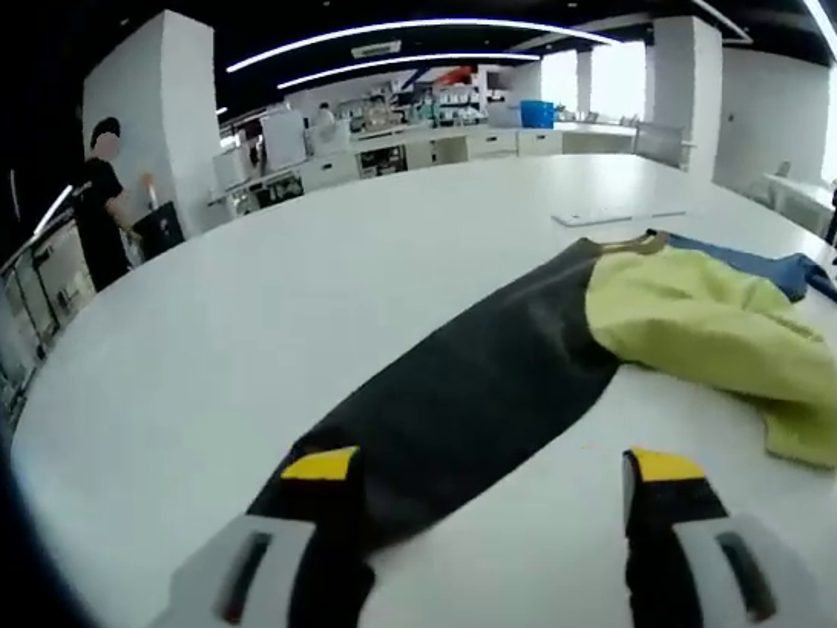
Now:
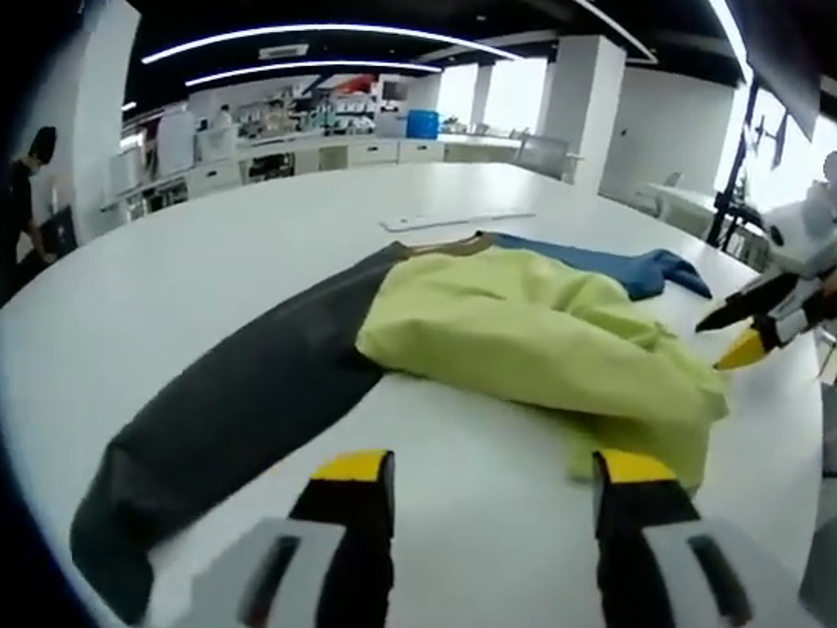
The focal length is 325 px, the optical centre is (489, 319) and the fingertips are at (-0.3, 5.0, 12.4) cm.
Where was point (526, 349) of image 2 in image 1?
[749, 347]
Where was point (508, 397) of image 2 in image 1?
[722, 387]
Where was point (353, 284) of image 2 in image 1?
[563, 279]
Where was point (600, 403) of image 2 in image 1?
[798, 391]
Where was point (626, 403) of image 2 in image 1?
[814, 391]
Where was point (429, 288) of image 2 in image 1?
[632, 286]
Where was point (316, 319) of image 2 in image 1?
[543, 313]
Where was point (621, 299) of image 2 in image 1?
[786, 302]
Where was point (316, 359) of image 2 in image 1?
[553, 351]
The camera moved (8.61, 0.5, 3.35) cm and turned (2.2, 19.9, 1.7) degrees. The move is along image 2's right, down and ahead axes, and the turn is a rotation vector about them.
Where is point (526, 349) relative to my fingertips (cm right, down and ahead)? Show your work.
Match in image 1: (749, 347)
Lens distortion: too large to triangulate
Depth by eye ≈ 18.3 cm
Right of the camera = (x − centre x) × depth / focal length = (526 − 489) × 18.3 / 325 = 2.1 cm
Down from the camera = (y − centre y) × depth / focal length = (349 − 319) × 18.3 / 325 = 1.7 cm
From the fingertips = (right, down, depth) − fingertips = (2.1, 1.7, 18.3) − (-0.3, 5.0, 12.4) = (2.4, -3.3, 5.9) cm
If I closed now, would that point be between the fingertips? no
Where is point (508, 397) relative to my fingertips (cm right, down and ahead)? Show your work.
Match in image 1: (722, 387)
Lens distortion: too large to triangulate
Depth by eye ≈ 19.9 cm
Right of the camera = (x − centre x) × depth / focal length = (508 − 489) × 19.9 / 325 = 1.2 cm
Down from the camera = (y − centre y) × depth / focal length = (397 − 319) × 19.9 / 325 = 4.8 cm
From the fingertips = (right, down, depth) − fingertips = (1.2, 4.8, 19.9) − (-0.3, 5.0, 12.4) = (1.5, -0.2, 7.5) cm
If I closed now, would that point be between the fingertips? no
